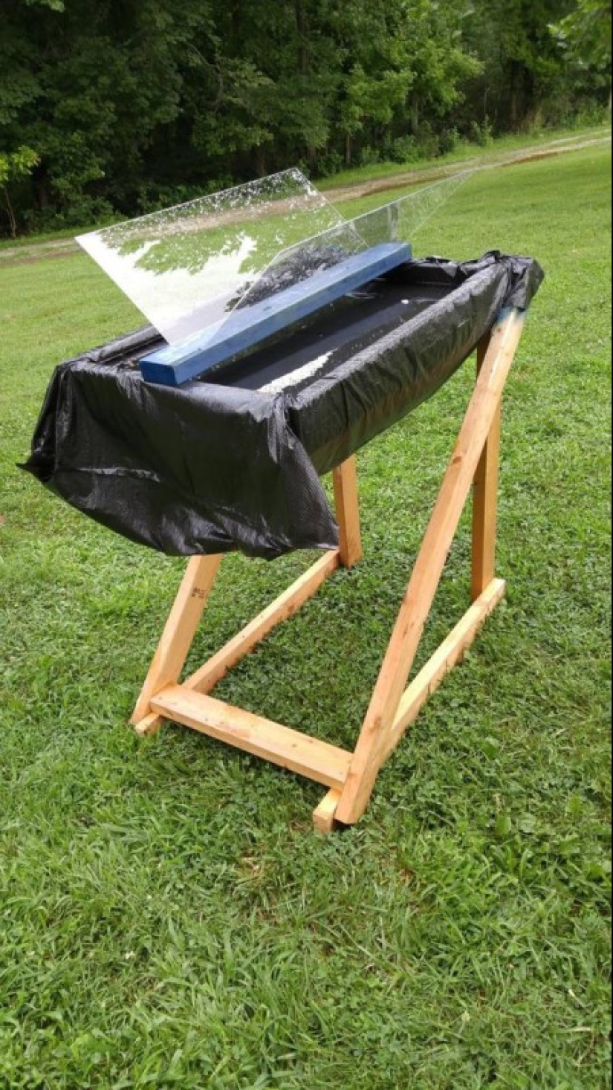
- Of the two, point (432, 718) and point (333, 403), which one is farther back?
- Point (432, 718).
- What's the depth to point (486, 2)?
- 4.3 ft.
- Tell me the distance from the viewpoint to the diagonal wooden brace @ (431, 568).
- 7.2 ft.
- how far away is point (119, 802) from the camera in this shot
- 7.8 ft.
